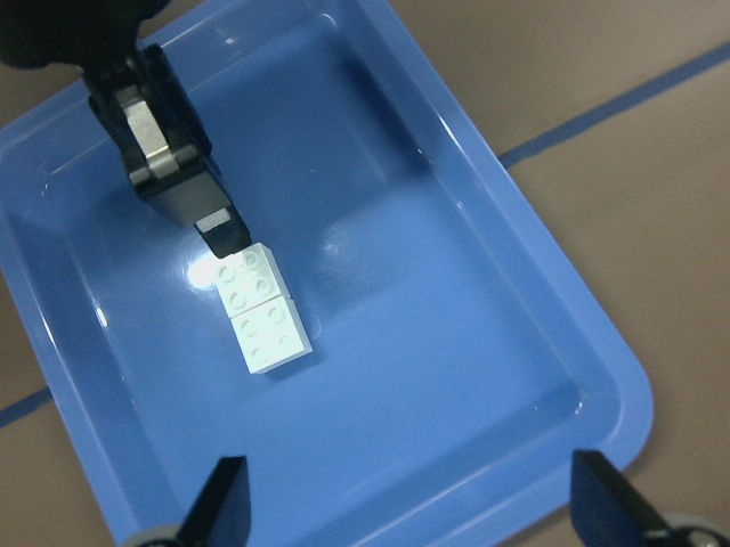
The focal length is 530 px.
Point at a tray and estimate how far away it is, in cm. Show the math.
Position in the image: (468, 361)
Edges: (74, 445), (508, 176)
Apparent span = √((508 - 74)² + (445 - 176)²) = 511 px
True span ≈ 26.5 cm
Distance from the camera = focal length · true span / apparent span = 530 · 26.5 / 511 = 27.5 cm
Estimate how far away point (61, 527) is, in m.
0.302
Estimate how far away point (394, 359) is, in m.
0.291
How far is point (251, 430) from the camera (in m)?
0.296
